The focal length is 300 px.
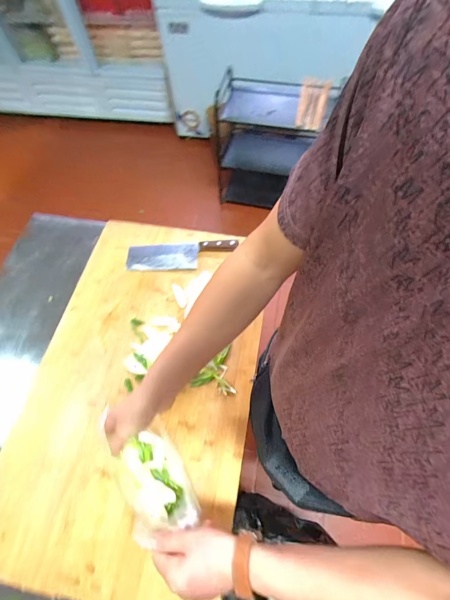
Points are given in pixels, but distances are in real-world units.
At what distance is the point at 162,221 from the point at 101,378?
226.3cm

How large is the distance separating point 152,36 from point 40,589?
294.1cm

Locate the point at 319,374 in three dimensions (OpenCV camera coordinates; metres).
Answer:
(0.107, 0.084, 0.339)

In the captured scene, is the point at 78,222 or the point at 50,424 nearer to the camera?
the point at 50,424

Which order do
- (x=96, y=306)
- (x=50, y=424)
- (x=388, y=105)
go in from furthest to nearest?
(x=96, y=306) > (x=50, y=424) > (x=388, y=105)

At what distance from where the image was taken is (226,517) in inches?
22.51

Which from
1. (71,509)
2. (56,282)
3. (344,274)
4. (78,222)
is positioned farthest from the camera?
(78,222)

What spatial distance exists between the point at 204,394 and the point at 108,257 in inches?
19.16

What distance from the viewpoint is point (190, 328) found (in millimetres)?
432

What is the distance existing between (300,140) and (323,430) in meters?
1.814

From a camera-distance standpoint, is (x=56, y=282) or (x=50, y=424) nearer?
(x=50, y=424)

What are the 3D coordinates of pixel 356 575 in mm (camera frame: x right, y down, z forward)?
(141, 296, 320)

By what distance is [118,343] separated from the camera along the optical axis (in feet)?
2.466

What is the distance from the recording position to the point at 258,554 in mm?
357

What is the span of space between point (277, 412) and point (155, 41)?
276.9 centimetres

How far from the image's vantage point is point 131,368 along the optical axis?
2.321 feet

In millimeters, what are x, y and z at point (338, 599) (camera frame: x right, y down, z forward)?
(120, 317, 316)

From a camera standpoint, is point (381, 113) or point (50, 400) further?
point (50, 400)

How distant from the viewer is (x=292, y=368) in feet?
1.292

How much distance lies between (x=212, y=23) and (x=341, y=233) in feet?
7.272

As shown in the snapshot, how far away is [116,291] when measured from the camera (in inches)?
32.27

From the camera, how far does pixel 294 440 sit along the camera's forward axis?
15.90 inches

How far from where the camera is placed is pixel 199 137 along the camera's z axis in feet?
7.666
